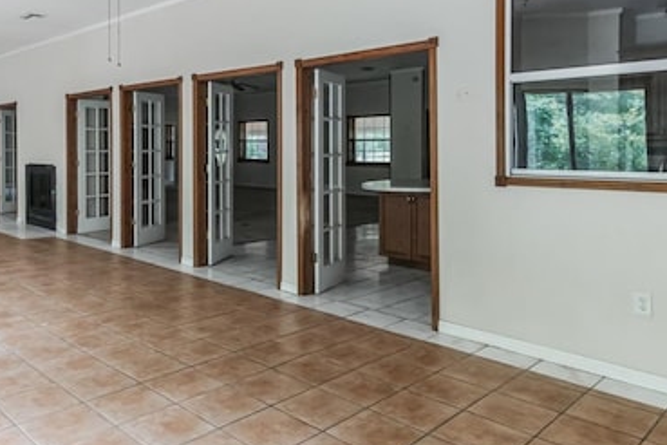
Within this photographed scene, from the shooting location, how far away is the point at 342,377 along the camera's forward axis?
3.63m

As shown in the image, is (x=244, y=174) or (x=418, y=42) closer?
(x=418, y=42)

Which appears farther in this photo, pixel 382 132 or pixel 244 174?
pixel 244 174

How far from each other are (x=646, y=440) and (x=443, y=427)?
0.93 meters

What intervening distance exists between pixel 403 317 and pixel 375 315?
0.23 metres

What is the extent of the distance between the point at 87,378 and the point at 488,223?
2.84 meters

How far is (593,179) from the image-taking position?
3.77 meters

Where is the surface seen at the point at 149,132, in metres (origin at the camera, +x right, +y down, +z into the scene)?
(-2.58, -1.25, 7.62)

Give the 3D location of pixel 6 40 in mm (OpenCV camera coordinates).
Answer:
(-5323, -2942, 8422)

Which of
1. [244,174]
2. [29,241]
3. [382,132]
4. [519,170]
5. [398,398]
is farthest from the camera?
[244,174]

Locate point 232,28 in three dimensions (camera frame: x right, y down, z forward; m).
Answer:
(-1.06, -2.04, 5.72)

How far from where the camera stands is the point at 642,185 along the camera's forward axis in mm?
3592

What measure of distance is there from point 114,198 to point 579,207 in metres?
5.85

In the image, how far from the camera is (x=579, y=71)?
149 inches

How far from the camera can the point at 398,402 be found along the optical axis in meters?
3.33

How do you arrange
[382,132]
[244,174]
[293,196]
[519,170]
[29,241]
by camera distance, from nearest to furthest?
[519,170] < [293,196] < [29,241] < [382,132] < [244,174]

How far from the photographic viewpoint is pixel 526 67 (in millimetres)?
3956

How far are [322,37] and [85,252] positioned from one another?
4367 mm

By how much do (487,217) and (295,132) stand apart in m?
1.94

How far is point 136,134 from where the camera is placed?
24.0 ft

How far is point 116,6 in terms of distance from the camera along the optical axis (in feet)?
21.4

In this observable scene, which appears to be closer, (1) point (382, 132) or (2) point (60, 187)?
(2) point (60, 187)

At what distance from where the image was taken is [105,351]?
3.82m
